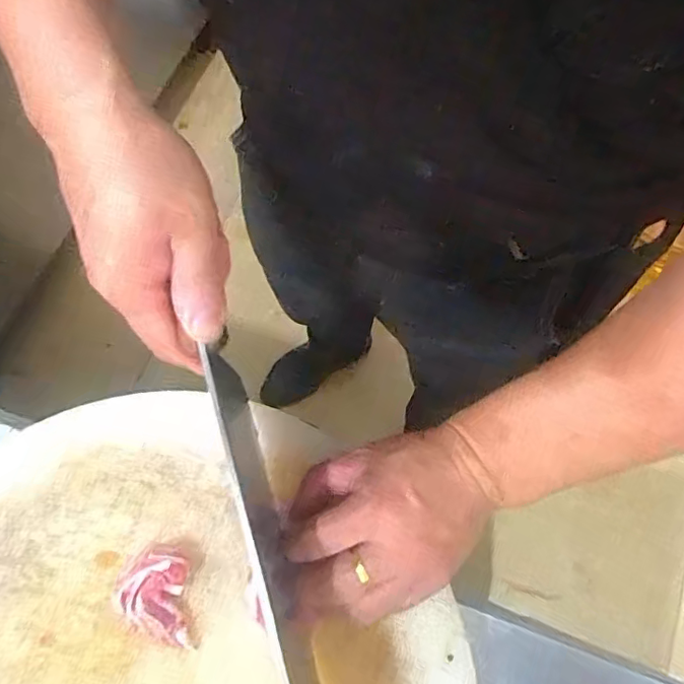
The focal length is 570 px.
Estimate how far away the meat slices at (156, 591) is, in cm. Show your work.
Opposite edges: (172, 545), (173, 646)
Physical span: about 5.8 cm
Span in the image = sqrt((173 - 172)^2 + (646 - 545)^2) = 101 px
Depth = focal length * physical span / span in the image = 570 * 5.8 / 101 = 32.7 cm
